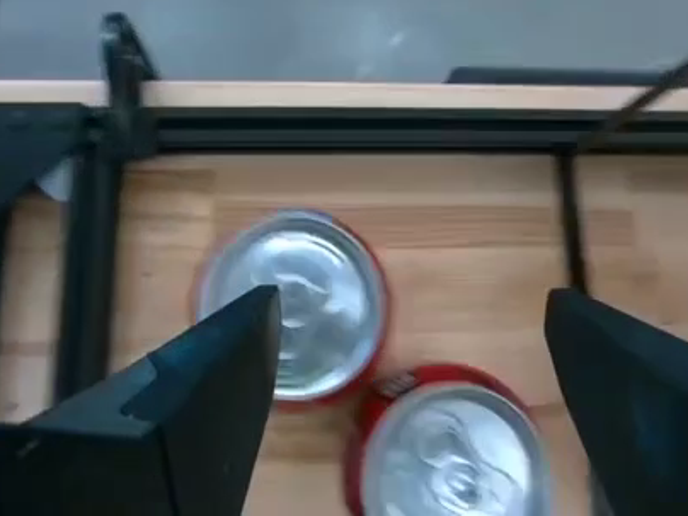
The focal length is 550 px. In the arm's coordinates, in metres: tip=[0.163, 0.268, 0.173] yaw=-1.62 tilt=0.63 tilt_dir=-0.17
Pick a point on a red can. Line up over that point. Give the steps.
Red can: at (445, 455)
Going straight down, the gripper lands at: (382, 331)
Offset right in the picture ≈ 0.018 m
Offset up in the picture ≈ -0.034 m
Picture right, in the arm's axes = (cos(yaw), sin(yaw)) = (cos(-1.62), sin(-1.62)) = (-0.049, -0.999)
Picture up, in the arm's axes = (-sin(yaw), cos(yaw)) = (0.999, -0.049)
Move = offset right × picture right + offset up × picture up = 0.018 × (-0.049, -0.999) + (-0.034) × (0.999, -0.049) = (-0.035, -0.016) m
Target = tip + move = (0.163, 0.268) + (-0.035, -0.016) = (0.128, 0.252) m
Length of the move = √((-0.035)² + (-0.016)²) = 0.038 m
Lined up before moving (within 0.02 m)? 0.038 ≥ 0.02, so no
